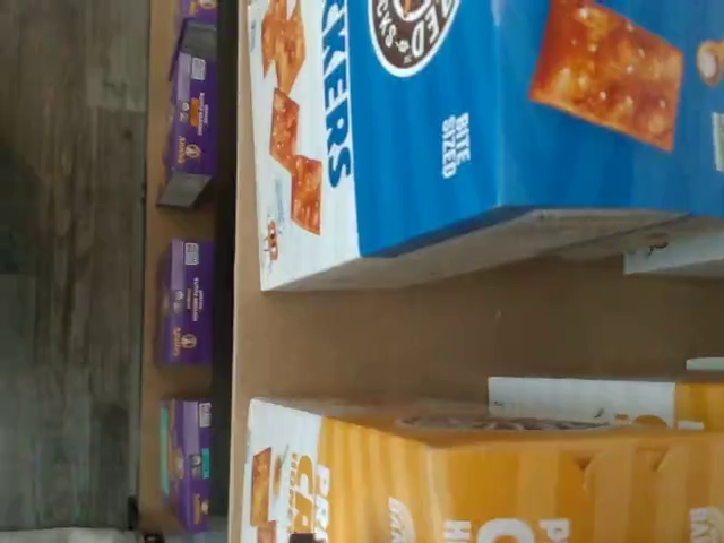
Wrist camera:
the blue box at (487, 126) z distance from camera: 14.0 centimeters
depth to pixel (283, 433): 24.5 centimeters
camera-to-pixel (343, 20) distance: 21.6 centimeters
distance camera to pixel (622, 301): 41.0 centimeters
depth order pixel (135, 404) vs pixel (603, 225) - farther: pixel (135, 404)
pixel (557, 209) depth value: 13.8 centimeters
sensor-to-pixel (646, 85) distance: 14.3 centimeters
